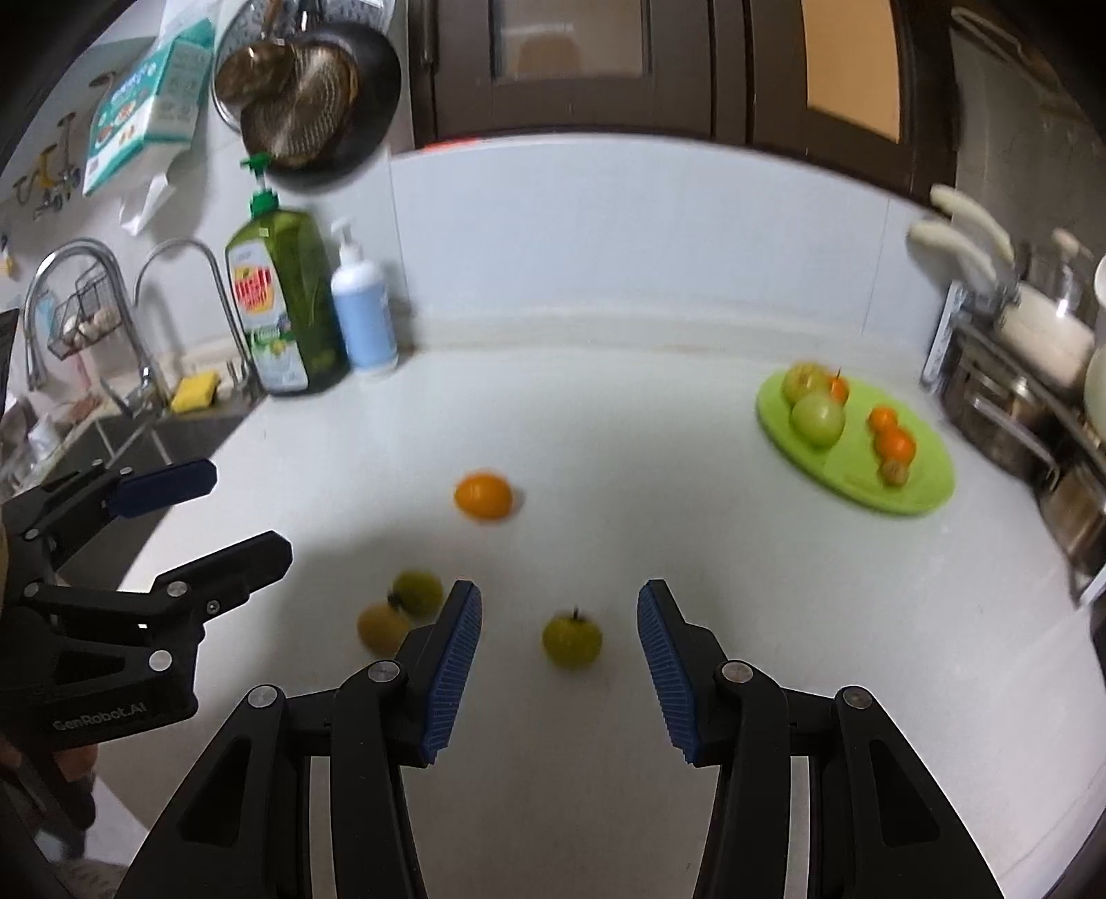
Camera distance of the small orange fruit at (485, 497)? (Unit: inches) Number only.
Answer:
10.6
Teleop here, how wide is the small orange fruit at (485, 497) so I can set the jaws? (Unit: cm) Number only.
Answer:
3.8
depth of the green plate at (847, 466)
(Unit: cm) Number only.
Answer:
31.2
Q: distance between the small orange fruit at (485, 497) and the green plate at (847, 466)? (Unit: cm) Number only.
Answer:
30.2
